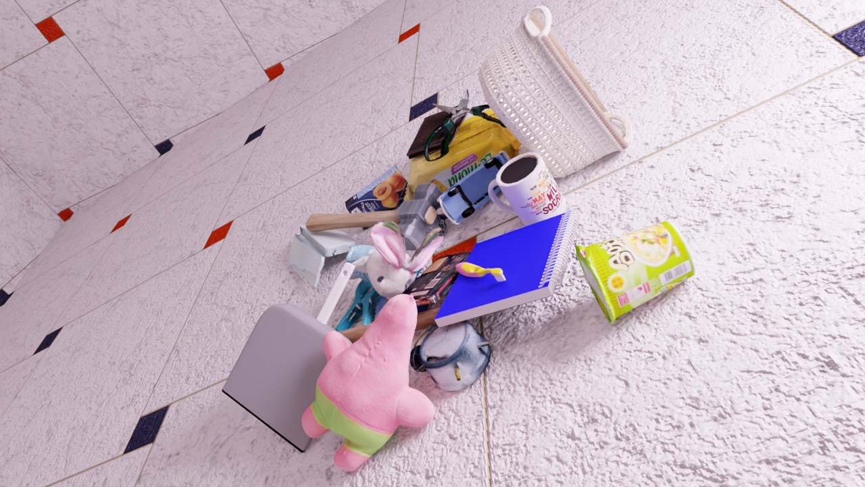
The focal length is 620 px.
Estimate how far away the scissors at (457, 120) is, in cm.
112.0
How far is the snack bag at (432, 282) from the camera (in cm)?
92.7
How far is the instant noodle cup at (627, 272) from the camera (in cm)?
71.4
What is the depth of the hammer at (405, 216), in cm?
114.3
